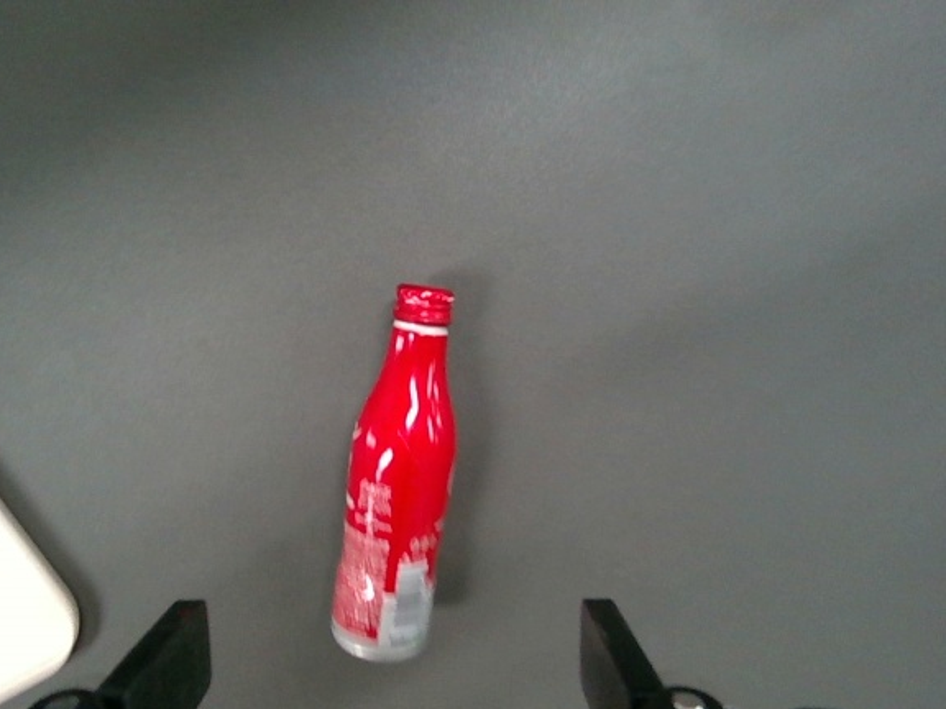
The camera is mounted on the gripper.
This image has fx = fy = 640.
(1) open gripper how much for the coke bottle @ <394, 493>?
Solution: To fit around the coke bottle @ <394, 493>, the fingers should spread 4.9 cm.
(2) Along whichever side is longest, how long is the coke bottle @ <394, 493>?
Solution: From one end to the other, the coke bottle @ <394, 493> is roughly 18.3 cm.
